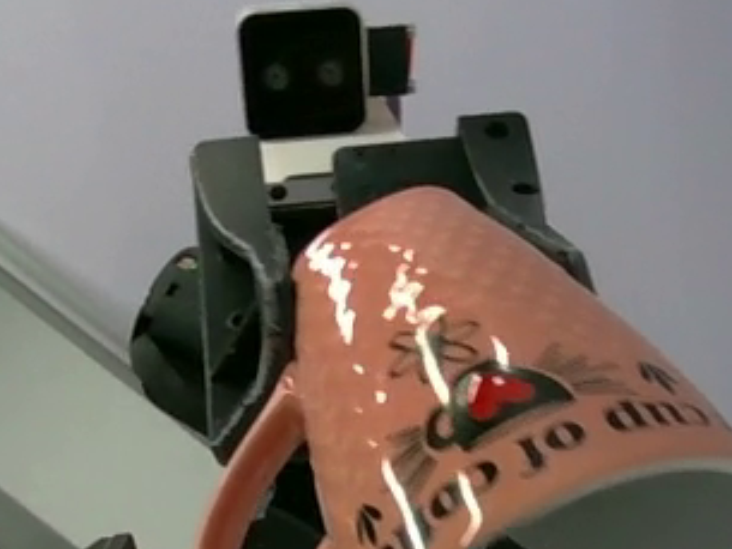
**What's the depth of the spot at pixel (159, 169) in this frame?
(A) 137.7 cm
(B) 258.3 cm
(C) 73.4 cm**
C

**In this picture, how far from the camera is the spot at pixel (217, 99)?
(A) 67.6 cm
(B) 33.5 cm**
A

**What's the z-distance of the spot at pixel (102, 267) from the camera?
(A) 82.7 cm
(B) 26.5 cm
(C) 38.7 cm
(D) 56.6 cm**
A

